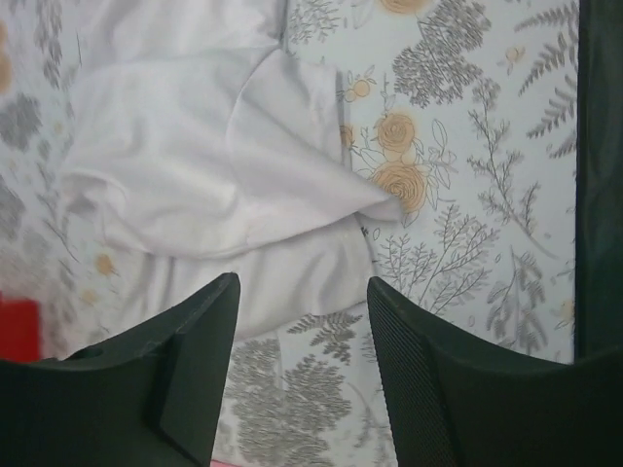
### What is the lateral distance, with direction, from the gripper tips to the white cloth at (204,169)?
left: 7.6 cm

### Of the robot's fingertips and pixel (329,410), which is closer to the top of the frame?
the robot's fingertips

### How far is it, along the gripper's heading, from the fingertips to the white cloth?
approximately 14.5 cm

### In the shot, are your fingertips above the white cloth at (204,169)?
no

